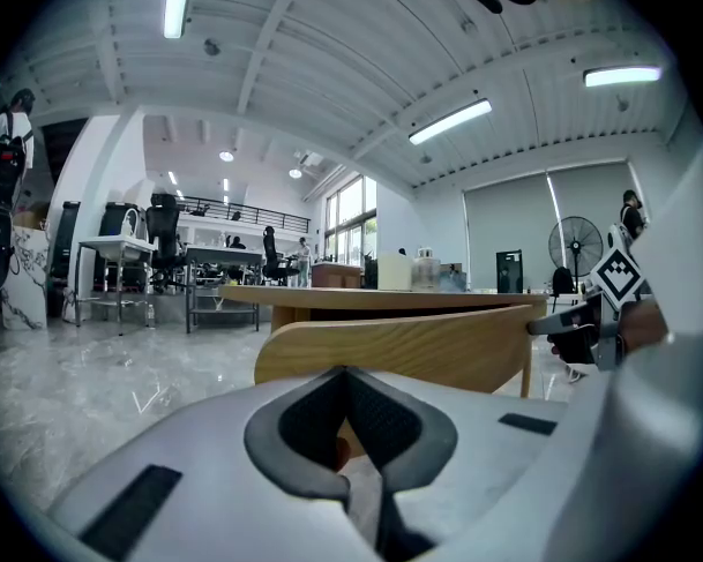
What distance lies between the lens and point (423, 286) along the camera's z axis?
0.359 metres

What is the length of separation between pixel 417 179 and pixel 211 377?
4.652m

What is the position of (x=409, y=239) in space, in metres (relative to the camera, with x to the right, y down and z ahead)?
(1.441, -1.036, 4.185)

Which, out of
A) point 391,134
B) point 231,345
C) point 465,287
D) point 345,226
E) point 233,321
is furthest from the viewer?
point 345,226

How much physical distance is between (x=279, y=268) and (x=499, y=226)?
4157 millimetres

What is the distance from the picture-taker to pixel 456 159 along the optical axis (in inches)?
106.96

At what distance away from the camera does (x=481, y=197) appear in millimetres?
2948

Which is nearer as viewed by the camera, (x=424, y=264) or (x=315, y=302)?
(x=315, y=302)

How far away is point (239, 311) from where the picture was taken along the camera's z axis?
1575mm

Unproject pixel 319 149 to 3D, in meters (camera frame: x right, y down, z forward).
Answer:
(-0.506, -2.140, 2.405)

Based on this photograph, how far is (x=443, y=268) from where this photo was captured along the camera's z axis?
11.127 feet

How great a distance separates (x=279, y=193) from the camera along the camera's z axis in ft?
19.286

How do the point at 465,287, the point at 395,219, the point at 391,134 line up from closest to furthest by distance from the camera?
1. the point at 391,134
2. the point at 465,287
3. the point at 395,219

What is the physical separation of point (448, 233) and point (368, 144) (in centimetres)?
237.5

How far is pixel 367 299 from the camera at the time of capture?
0.154m

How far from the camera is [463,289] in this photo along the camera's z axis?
9.595ft

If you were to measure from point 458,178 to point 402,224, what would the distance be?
1740mm

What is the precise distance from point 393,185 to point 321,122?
1.962m

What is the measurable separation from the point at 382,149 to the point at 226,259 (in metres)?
3.080

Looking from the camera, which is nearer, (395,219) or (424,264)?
(424,264)

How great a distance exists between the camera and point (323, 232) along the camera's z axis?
6.789 meters

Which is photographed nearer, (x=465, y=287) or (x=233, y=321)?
(x=233, y=321)

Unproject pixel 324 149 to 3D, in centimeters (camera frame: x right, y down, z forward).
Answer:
(-41.2, -213.3, 240.6)
